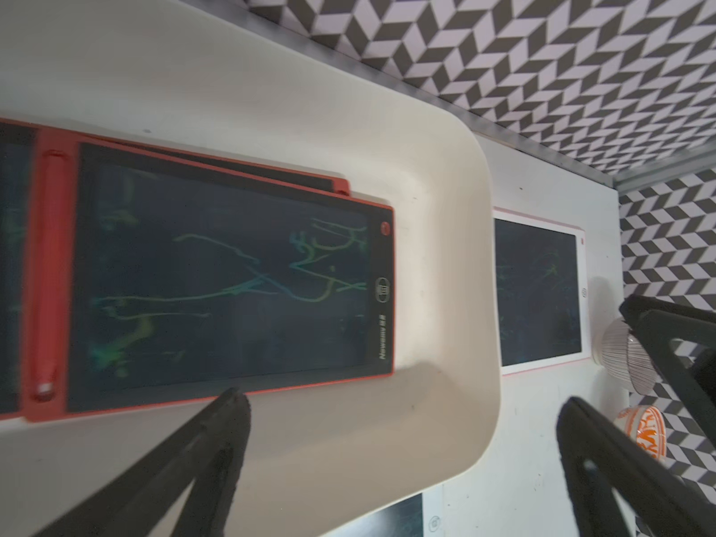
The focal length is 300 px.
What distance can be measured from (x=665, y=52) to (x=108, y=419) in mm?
566

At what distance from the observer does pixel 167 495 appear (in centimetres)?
6.5

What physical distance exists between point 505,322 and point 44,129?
46.0 cm

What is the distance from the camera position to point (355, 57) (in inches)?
11.04

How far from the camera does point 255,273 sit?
9.01 inches

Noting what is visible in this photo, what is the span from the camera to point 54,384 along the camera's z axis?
0.543ft

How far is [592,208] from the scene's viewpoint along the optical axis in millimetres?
544

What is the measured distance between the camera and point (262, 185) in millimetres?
227

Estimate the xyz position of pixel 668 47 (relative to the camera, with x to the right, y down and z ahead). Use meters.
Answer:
(0.312, -0.208, 0.295)

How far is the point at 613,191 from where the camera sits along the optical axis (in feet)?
1.972

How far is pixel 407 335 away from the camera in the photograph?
304 mm

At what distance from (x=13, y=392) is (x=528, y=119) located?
0.536m

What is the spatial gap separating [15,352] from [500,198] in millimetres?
467

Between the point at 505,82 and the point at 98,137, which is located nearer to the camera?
the point at 98,137

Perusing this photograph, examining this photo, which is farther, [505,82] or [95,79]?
[505,82]

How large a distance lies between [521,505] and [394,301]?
0.297m

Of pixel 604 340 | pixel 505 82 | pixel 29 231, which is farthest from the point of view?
pixel 604 340

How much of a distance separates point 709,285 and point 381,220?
0.656 meters

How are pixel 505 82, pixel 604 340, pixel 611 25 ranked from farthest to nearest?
pixel 604 340, pixel 505 82, pixel 611 25

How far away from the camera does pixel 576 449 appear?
79 mm

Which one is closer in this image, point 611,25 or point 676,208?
point 611,25

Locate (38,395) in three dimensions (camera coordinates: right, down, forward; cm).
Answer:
(-16.9, 6.3, 16.2)

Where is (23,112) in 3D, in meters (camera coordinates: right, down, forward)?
(-0.181, -0.079, 0.170)
